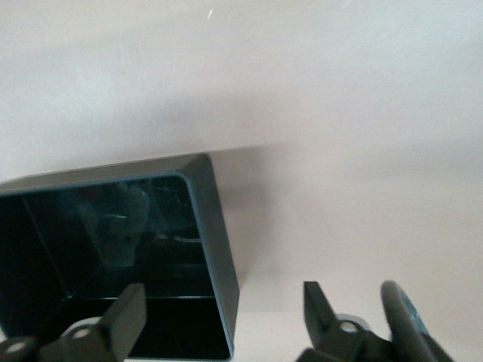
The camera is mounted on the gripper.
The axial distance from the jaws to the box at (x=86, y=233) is 24.6 centimeters.
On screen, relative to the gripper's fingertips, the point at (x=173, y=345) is lower.
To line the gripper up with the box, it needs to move 20.9 centimeters left.
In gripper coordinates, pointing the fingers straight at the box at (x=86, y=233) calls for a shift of 20.9 centimeters left and 4.1 centimeters down.
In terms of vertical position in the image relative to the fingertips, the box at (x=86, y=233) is further up.
